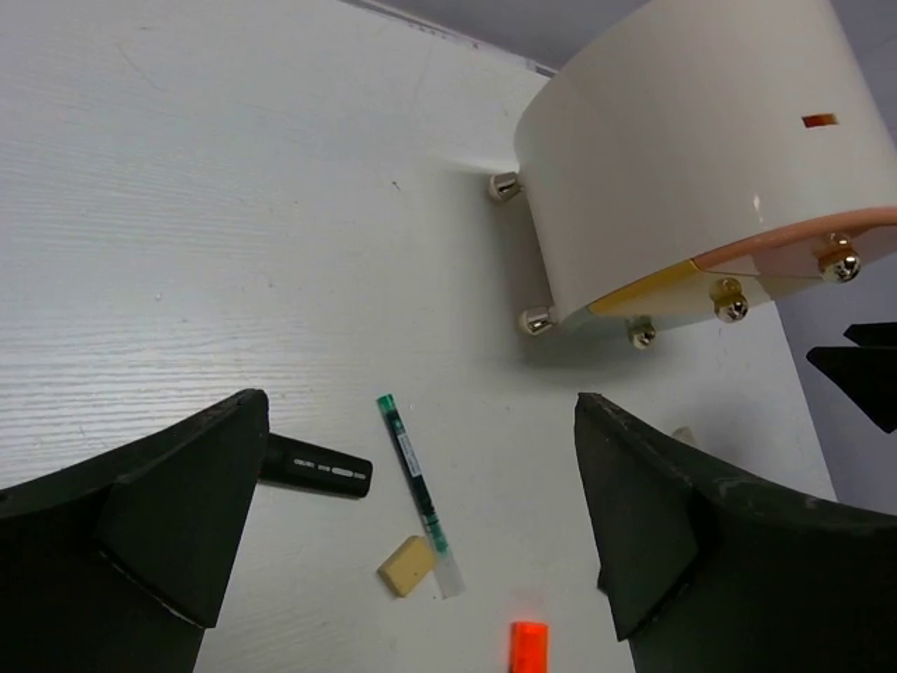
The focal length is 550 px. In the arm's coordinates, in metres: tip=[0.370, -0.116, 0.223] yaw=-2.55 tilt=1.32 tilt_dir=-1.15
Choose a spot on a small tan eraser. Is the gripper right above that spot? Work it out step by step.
Small tan eraser: at (402, 571)
Going straight down, the gripper lands at: (222, 484)
Gap right in the picture ≈ 0.114 m
Gap up in the picture ≈ -0.045 m
Picture right, in the arm's axes = (cos(yaw), sin(yaw)) = (cos(-2.55), sin(-2.55)) = (-0.830, -0.558)
Picture up, in the arm's axes = (-sin(yaw), cos(yaw)) = (0.558, -0.830)
Move = gap right × picture right + gap up × picture up = 0.114 × (-0.830, -0.558) + (-0.045) × (0.558, -0.830) = (-0.120, -0.026) m
Goal = tip + move = (0.370, -0.116) + (-0.120, -0.026) = (0.250, -0.142) m
Distance to move = √((-0.120)² + (-0.026)²) = 0.123 m
Lined up (within 0.02 m)? 0.123 ≥ 0.02, so no
